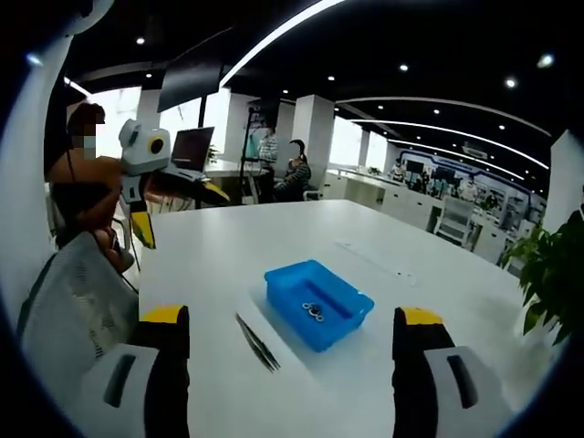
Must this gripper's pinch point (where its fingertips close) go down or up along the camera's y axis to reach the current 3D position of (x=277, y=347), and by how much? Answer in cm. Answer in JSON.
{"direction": "down", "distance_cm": 12.2}

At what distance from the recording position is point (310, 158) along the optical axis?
4.235 metres

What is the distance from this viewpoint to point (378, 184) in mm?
2827

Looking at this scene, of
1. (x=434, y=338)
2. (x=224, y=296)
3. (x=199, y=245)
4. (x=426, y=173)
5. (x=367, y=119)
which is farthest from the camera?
(x=367, y=119)

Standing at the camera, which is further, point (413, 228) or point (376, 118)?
point (376, 118)

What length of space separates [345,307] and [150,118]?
470.5 centimetres

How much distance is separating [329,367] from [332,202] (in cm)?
104.0

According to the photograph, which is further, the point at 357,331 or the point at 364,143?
the point at 364,143

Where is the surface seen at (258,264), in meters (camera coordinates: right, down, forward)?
(-0.082, 0.099, 0.451)

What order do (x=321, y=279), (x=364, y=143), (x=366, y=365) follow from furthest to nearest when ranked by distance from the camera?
(x=364, y=143)
(x=321, y=279)
(x=366, y=365)

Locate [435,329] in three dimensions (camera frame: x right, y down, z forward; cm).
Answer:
(6.9, 5.2, 6.3)

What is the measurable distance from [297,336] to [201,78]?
971mm

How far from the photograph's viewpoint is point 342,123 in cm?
488.1

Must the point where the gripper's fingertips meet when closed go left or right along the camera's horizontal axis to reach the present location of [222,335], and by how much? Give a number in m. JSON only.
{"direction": "left", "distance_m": 0.112}

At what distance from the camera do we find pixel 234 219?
0.704m

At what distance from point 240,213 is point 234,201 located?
2.050m

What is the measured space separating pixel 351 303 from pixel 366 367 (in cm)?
12.6

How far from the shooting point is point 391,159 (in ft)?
17.900

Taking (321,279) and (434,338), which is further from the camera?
(321,279)

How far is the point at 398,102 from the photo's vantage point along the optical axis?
3.273m

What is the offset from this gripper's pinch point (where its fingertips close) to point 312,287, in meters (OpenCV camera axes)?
(0.037, 0.074, 0.261)

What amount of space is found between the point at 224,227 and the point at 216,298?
338 millimetres

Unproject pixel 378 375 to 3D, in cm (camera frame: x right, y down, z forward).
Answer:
(12.3, 22.1, 19.3)

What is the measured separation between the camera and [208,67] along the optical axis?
22.48 inches

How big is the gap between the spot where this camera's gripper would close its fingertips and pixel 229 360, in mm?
176

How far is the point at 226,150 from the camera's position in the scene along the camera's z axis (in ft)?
13.174

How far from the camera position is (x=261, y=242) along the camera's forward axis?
557 millimetres
